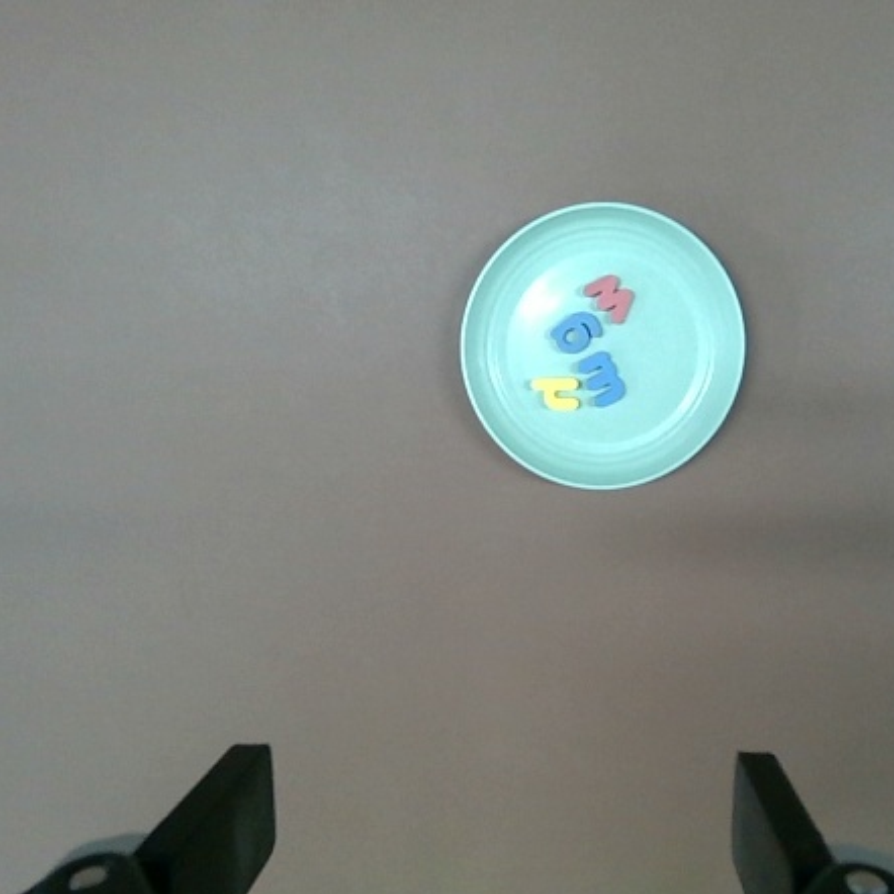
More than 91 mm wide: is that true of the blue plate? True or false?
true
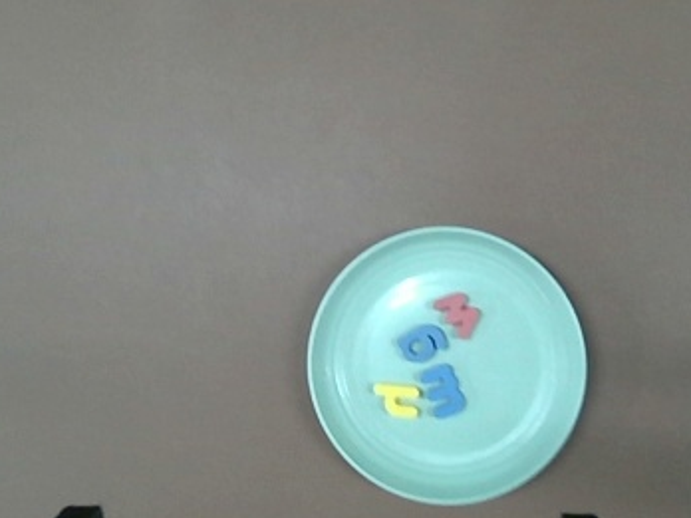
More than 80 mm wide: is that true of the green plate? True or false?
true
